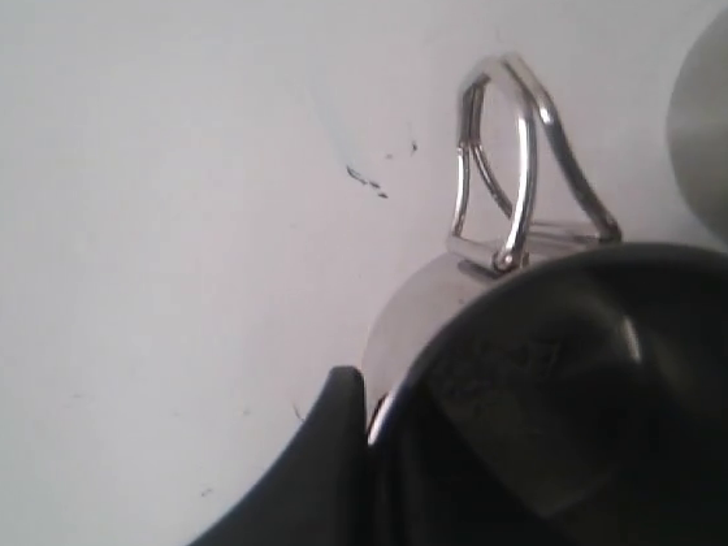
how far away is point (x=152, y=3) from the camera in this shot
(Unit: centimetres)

approximately 17.7 centimetres

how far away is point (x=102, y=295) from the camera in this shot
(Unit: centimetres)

approximately 18.4 centimetres

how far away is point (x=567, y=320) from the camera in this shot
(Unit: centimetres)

approximately 14.5 centimetres

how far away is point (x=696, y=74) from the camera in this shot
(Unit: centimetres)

approximately 18.0 centimetres

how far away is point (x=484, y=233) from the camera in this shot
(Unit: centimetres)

approximately 18.3 centimetres

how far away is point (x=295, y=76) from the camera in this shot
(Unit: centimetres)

approximately 17.9 centimetres

